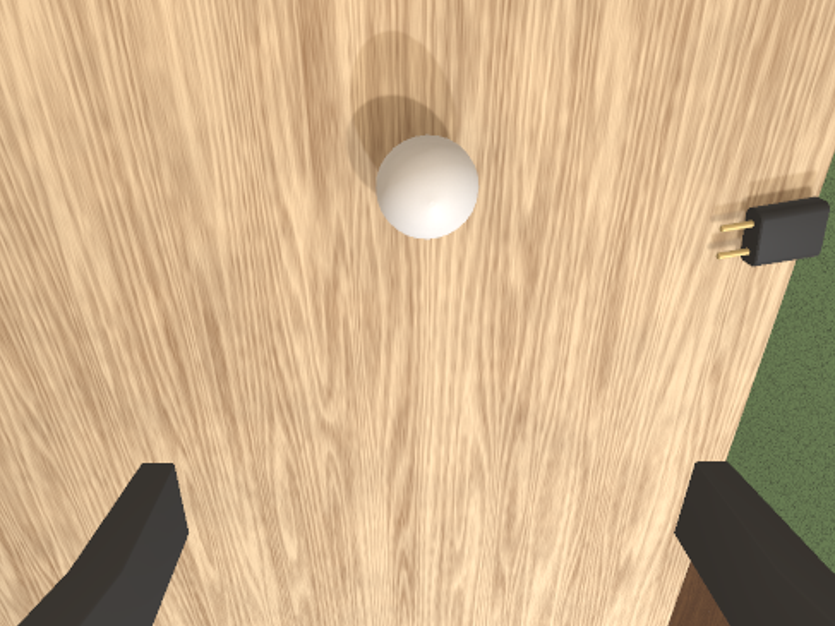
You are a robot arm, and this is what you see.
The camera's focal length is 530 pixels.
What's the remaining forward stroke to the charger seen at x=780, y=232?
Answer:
~22.8 cm
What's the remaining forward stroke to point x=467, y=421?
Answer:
~24.9 cm
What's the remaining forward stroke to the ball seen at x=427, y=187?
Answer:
~18.1 cm
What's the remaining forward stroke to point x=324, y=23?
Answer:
~23.1 cm
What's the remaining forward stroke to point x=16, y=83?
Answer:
~22.9 cm
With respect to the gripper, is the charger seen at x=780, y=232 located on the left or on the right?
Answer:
right
